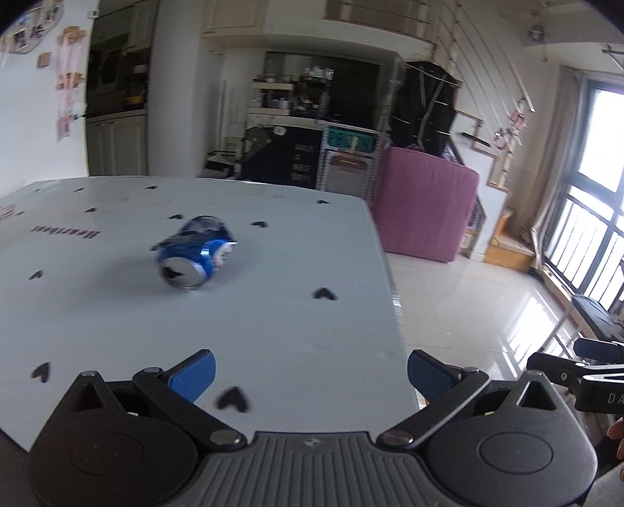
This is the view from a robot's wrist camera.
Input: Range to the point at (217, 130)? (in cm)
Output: About 224.2 centimeters
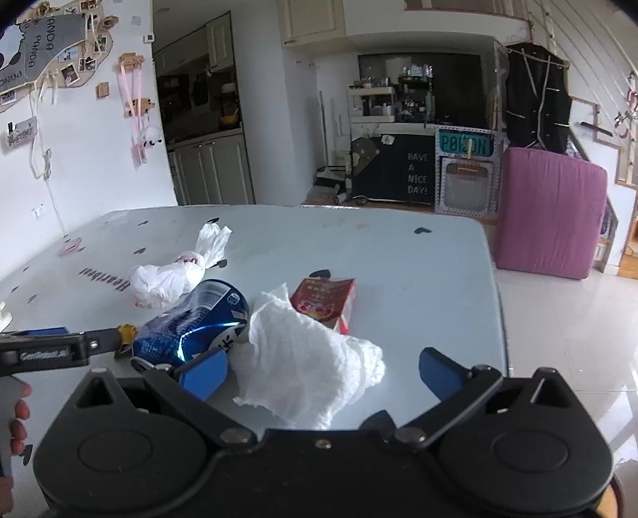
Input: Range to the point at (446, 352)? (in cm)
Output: About 23.2 centimeters
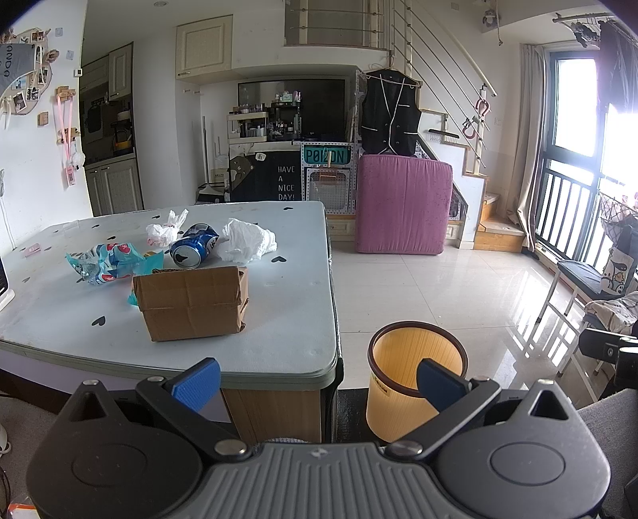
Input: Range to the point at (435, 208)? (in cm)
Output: About 212.7 centimeters
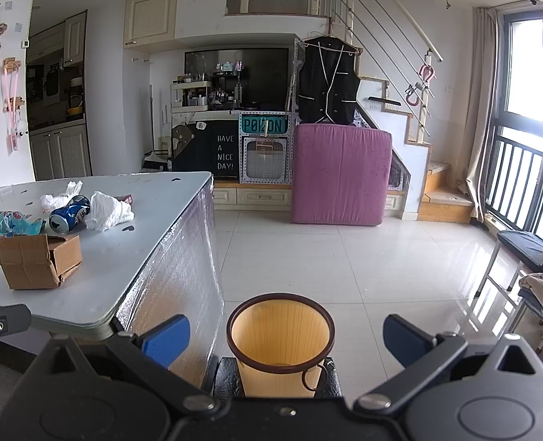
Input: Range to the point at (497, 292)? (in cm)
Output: About 151.0 centimeters
